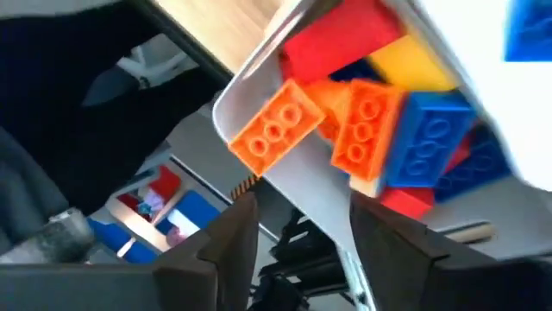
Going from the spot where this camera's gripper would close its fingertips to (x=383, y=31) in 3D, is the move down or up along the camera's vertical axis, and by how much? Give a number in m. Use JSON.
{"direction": "up", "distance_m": 0.082}

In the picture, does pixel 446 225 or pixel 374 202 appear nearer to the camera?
pixel 374 202

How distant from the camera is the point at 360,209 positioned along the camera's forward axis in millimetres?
94

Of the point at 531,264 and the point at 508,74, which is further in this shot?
the point at 508,74

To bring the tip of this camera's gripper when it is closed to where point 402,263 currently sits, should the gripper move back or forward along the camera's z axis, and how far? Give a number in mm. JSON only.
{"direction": "back", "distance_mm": 39}

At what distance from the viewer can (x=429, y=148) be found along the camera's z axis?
179 mm

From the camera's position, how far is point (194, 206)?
2166 mm

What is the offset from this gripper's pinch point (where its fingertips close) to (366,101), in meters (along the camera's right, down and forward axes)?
(0.044, -0.054, 0.069)

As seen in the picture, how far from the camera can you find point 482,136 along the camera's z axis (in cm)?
19.3

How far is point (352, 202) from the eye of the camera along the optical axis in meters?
0.10

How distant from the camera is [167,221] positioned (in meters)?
2.19

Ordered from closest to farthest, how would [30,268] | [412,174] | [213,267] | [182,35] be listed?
[30,268]
[213,267]
[412,174]
[182,35]

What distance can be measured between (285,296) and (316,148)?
30.2 cm

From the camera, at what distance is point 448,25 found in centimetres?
13.3

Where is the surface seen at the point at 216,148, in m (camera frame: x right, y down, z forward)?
(-0.451, -0.066, 1.927)

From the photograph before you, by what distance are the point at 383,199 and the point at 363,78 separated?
98mm

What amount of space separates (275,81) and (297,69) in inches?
1.62

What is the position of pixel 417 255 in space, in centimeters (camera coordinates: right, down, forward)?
(3.1, 2.2, 6.3)

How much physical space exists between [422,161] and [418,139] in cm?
1.7

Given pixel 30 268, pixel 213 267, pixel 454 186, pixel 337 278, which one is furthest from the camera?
pixel 337 278

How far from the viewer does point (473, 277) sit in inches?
1.89

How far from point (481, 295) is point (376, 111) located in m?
0.15

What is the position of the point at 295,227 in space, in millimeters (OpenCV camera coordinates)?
(23, 116, 465)

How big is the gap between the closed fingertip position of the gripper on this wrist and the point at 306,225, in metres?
0.35

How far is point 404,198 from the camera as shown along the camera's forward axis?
0.692ft

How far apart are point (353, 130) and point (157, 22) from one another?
0.701ft

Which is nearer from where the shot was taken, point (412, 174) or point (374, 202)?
point (374, 202)
